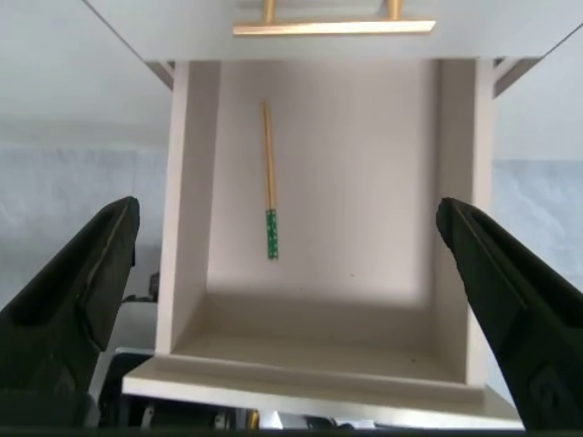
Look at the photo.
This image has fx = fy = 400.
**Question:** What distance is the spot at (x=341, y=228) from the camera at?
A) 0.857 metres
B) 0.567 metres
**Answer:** B)

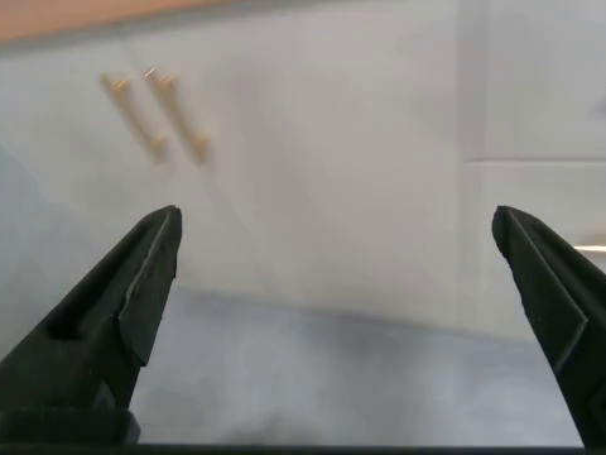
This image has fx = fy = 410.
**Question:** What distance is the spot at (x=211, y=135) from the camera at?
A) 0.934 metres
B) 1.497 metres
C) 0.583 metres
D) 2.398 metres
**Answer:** C)

